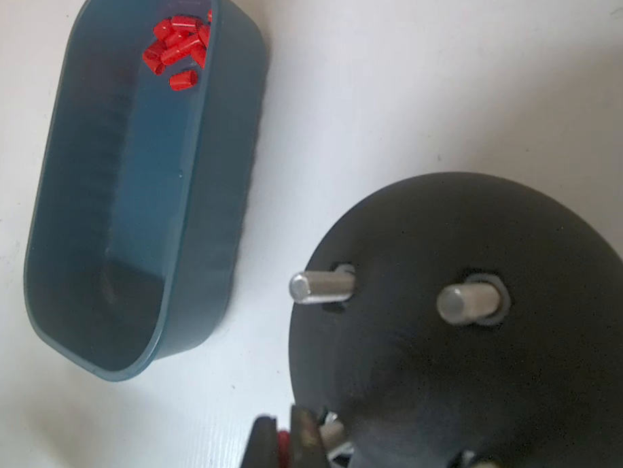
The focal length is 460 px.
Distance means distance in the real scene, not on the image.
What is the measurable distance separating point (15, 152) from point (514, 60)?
0.512 meters

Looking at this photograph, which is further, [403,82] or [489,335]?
[403,82]

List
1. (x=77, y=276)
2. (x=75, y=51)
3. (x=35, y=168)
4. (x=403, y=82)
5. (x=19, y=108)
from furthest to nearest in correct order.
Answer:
1. (x=19, y=108)
2. (x=35, y=168)
3. (x=77, y=276)
4. (x=75, y=51)
5. (x=403, y=82)

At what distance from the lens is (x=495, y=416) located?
0.115m

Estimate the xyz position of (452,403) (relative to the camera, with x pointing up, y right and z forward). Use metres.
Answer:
(-0.037, 0.033, 0.118)

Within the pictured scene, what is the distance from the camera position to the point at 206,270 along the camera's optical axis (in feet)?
0.912

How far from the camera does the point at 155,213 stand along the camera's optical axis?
1.152 ft

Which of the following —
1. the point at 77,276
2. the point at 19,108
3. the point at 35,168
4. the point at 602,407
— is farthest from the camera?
the point at 19,108

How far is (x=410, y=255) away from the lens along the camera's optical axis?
0.427 feet

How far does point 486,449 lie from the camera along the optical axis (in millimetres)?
115

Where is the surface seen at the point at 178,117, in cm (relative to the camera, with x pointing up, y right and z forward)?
(8.7, -10.5, 34.6)

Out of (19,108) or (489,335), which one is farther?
(19,108)

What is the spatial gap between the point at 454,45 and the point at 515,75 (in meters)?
0.036

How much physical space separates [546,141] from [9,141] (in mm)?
545

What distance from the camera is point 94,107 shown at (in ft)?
1.140

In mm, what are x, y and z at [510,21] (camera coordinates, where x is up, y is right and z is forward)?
(100, 99, 227)

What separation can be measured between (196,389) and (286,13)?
248 millimetres

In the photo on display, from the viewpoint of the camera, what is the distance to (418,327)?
124 mm

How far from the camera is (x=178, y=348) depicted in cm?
28.2

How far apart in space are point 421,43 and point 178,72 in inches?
7.75

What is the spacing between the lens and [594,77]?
0.684 feet

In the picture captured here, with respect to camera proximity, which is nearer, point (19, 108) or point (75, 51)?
point (75, 51)

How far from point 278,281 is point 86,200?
0.182 m
